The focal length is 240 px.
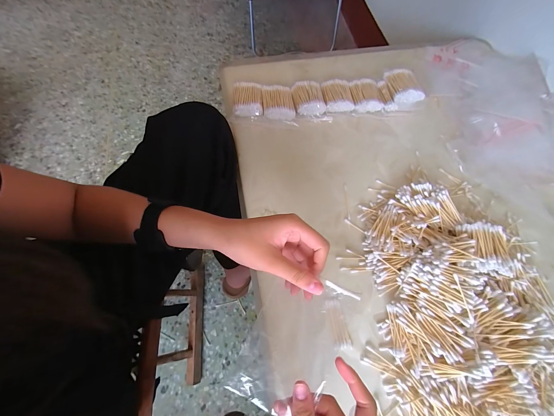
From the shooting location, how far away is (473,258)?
354 millimetres

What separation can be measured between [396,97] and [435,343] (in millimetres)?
430

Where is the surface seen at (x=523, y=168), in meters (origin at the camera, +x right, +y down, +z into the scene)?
(0.487, -0.079, 0.478)

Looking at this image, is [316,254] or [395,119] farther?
[395,119]

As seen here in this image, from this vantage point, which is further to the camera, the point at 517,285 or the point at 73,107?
the point at 73,107

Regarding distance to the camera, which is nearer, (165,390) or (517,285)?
(517,285)

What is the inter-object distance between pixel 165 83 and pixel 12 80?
2.172 ft

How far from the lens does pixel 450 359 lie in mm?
324

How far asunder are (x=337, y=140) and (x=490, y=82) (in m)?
0.397

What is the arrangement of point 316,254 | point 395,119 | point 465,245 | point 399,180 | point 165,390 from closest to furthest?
1. point 316,254
2. point 465,245
3. point 399,180
4. point 395,119
5. point 165,390

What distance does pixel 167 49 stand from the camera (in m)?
1.172

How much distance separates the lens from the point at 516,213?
452 millimetres

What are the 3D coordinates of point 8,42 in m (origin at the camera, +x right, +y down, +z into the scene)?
(-1.273, -0.784, 1.150)

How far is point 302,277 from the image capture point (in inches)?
8.74

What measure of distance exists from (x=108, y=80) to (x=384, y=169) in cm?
125.8

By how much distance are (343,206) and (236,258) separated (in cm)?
26.4

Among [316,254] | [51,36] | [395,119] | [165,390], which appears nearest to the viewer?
[316,254]

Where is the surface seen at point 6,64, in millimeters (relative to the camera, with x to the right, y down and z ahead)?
(-1248, -660, 1116)

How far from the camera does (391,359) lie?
1.150ft

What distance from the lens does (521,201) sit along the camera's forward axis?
0.459 meters

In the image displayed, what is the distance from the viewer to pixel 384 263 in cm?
38.3

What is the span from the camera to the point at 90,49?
1.170 meters

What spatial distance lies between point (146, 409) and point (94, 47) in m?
1.510
